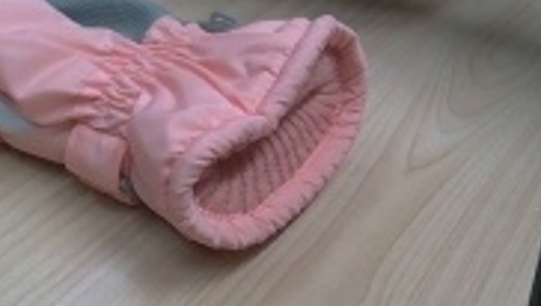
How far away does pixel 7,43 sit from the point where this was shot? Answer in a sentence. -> It's roughly 194mm from the lens.
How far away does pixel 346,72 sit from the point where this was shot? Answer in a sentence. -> It's roughly 218mm from the lens.
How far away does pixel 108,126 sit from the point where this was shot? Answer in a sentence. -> It's roughly 189mm from the lens.
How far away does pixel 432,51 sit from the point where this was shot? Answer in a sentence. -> It's roughly 317mm from the lens.
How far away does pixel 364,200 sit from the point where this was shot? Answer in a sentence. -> It's roughly 220mm from the lens.
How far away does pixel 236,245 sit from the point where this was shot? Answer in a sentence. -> It's roughly 183mm from the lens.
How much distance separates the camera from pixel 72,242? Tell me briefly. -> 188mm.
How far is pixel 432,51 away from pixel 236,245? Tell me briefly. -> Just about 174mm.
